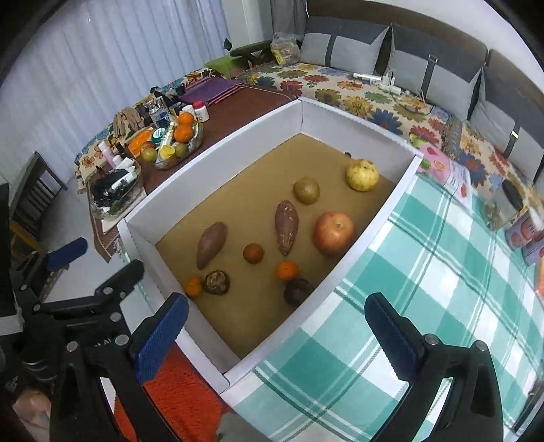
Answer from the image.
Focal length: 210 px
Would you say point <410, 271> sits under 14 centimeters away from the camera?
no
What distance separates the green-and-white checked cloth at pixel <442, 272> from the camera, in centimeters?
about 29 centimeters
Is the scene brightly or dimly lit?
Brightly
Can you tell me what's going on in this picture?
A black gripper with bluish pads is held above a white-sided box of assorted fruits and vegetables, on a table with a checked cloth in a cluttered room.
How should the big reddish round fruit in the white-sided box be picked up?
Grip it gently around its widest part so it doesn't bruise or roll away.
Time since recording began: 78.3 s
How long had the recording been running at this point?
78.3 seconds
